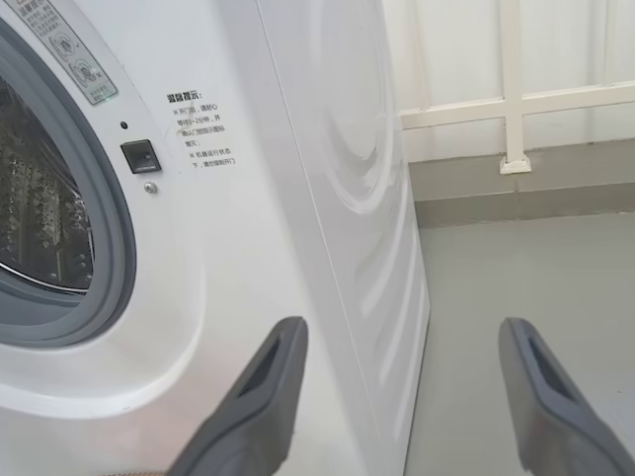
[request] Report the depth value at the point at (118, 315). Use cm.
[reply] It's 43.6 cm away.
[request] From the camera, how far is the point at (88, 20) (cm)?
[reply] Roughly 30.1 cm.
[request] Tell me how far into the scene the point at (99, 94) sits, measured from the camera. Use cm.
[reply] Its depth is about 32.5 cm.
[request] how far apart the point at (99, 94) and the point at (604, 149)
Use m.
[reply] Roughly 1.040 m.
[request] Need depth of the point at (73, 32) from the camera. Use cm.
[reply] About 30.7 cm.
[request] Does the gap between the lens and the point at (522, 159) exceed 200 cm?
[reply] no
